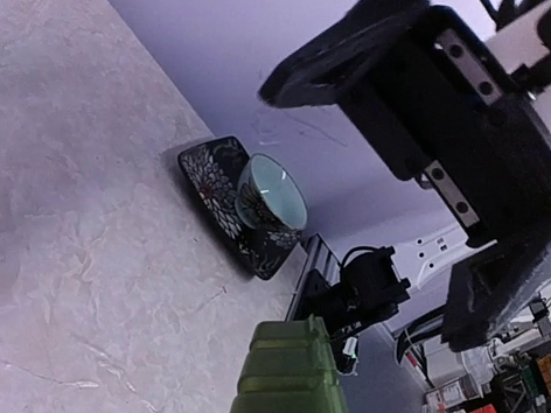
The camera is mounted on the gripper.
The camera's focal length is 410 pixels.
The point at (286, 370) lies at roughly 9.0 cm from the camera.
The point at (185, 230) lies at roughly 46.4 cm from the camera.
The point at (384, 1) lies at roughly 13.9 cm from the camera.
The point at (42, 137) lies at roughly 35.6 cm from the camera.
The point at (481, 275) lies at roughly 14.5 cm from the camera.
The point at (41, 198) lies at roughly 32.1 cm from the camera.
